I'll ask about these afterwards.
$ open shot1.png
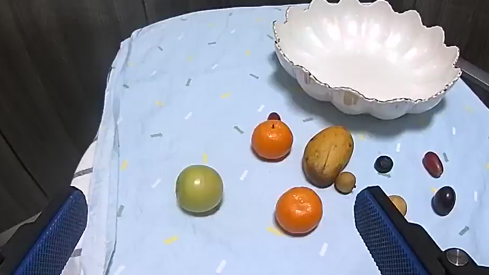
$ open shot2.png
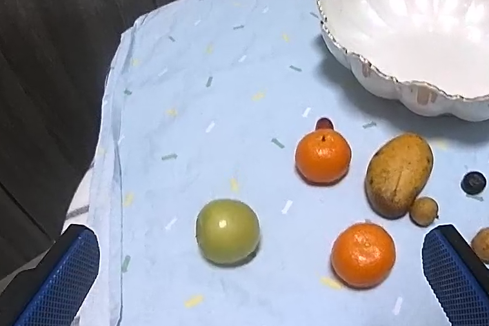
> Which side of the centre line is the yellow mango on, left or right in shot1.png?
right
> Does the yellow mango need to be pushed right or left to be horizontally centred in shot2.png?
left
